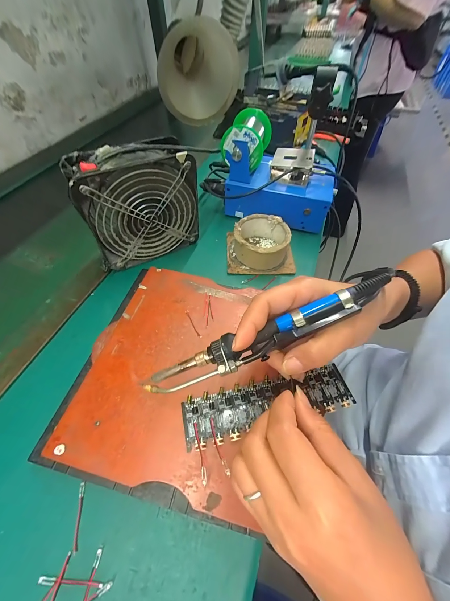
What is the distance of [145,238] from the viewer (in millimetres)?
342

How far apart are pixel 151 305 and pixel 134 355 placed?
6.5 cm

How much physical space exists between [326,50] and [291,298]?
5.908 feet

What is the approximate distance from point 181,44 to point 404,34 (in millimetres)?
765

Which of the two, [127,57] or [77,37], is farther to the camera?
[127,57]

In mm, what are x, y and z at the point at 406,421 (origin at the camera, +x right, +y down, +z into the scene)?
(155, 103, 198)

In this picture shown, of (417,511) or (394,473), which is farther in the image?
(394,473)

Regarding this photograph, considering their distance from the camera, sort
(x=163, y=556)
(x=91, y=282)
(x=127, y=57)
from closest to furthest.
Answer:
1. (x=163, y=556)
2. (x=91, y=282)
3. (x=127, y=57)

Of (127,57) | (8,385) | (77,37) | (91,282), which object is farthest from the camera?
(127,57)

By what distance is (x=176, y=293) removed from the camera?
30.2 cm

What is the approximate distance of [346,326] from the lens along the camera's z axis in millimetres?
175

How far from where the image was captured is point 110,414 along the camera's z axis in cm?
22.3

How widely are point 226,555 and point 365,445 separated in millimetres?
181

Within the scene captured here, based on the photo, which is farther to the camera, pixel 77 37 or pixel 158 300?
pixel 77 37

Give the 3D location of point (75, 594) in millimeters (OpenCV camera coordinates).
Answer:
(-117, 229, 181)

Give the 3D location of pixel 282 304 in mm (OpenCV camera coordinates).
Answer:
(45, 3, 181)

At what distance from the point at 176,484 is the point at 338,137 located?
84.8 cm

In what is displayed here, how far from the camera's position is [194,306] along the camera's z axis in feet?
0.958

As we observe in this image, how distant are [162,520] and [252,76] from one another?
2.638ft

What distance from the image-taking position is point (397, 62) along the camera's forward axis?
2.633 ft

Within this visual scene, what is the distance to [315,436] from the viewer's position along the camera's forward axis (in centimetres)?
15.5

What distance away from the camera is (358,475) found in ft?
0.466

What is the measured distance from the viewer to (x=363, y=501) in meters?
0.130
